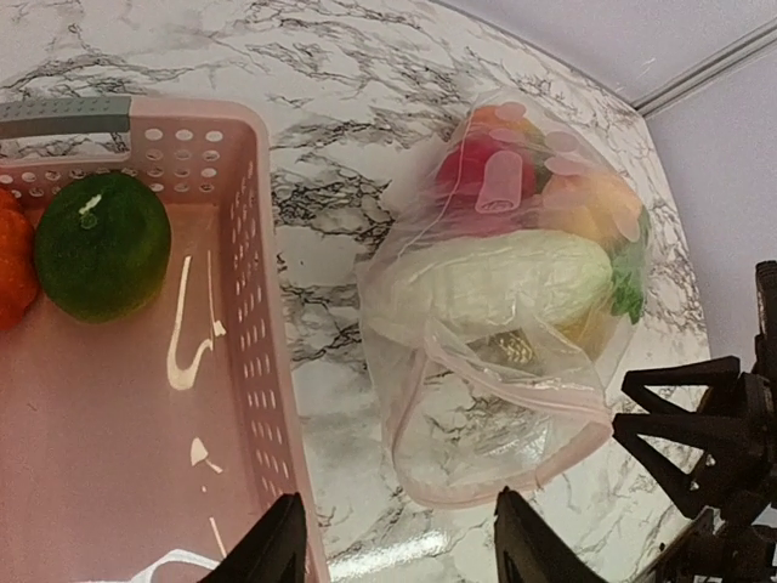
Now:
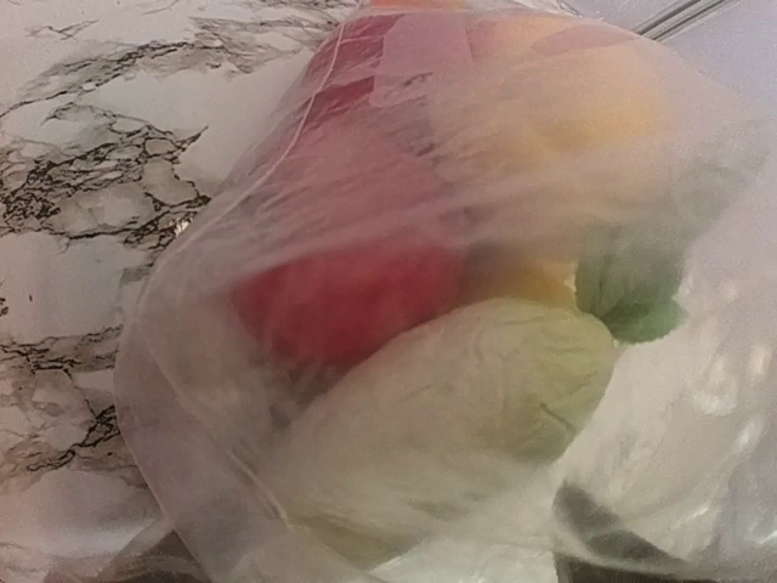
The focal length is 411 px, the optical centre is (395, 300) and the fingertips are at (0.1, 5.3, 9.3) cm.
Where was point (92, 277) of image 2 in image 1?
[338, 256]
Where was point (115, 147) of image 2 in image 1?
[343, 185]
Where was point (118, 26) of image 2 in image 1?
[327, 105]
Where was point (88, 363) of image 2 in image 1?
[337, 302]
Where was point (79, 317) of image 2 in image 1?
[331, 276]
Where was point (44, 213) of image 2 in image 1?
[306, 216]
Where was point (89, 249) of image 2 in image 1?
[335, 241]
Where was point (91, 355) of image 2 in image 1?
[339, 297]
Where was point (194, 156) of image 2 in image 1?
[387, 196]
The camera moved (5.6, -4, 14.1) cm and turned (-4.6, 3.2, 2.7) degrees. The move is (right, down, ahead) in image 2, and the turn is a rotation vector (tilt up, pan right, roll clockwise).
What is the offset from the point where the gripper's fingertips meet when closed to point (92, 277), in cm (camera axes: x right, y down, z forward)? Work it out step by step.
Same point in image 1: (338, 256)
Lens distortion: too large to triangulate
Depth by eye ≈ 12.2 cm
Right of the camera ≈ -11.1 cm
Down from the camera ≈ -0.8 cm
Offset = (right, down, depth) - fingertips = (-11.1, -0.8, 12.2) - (0.1, 5.3, 9.3) = (-11.2, -6.1, 2.9) cm
Would closing now pinch that exact spot? no
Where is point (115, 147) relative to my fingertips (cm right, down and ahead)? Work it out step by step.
Same point in image 1: (343, 185)
Lens distortion: too large to triangulate
Depth by eye ≈ 13.2 cm
Right of the camera ≈ -11.4 cm
Down from the camera ≈ -6.2 cm
Offset = (right, down, depth) - fingertips = (-11.4, -6.2, 13.2) - (0.1, 5.3, 9.3) = (-11.5, -11.5, 3.9) cm
Would closing now pinch that exact spot? no
